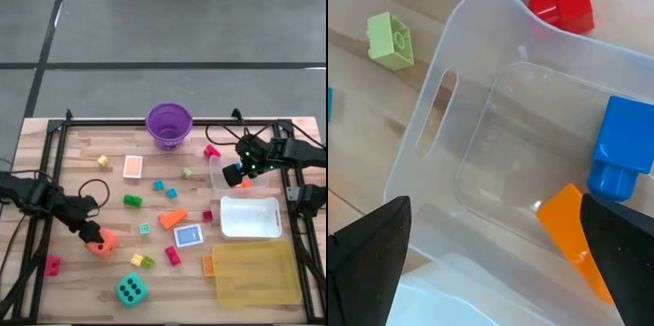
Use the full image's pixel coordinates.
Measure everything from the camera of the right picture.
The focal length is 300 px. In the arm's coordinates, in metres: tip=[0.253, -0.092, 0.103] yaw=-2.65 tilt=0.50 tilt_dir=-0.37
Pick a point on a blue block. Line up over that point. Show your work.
Blue block: at (625, 144)
Going straight down, the gripper lands at: (542, 190)
Error right in the picture ~ 0.051 m
Error up in the picture ~ 0.031 m
Picture right, in the arm's axes = (cos(yaw), sin(yaw)) = (cos(-2.65), sin(-2.65)) = (-0.882, -0.472)
Picture up, in the arm's axes = (-sin(yaw), cos(yaw)) = (0.472, -0.882)
Move = error right * picture right + error up * picture up = 0.051 * (-0.882, -0.472) + 0.031 * (0.472, -0.882) = (-0.030, -0.051) m
Target = tip + move = (0.253, -0.092) + (-0.030, -0.051) = (0.223, -0.143) m
Length of the move = sqrt((-0.030)**2 + (-0.051)**2) = 0.059 m
Already lined up (within 0.02 m)? 0.059 >= 0.02, so no
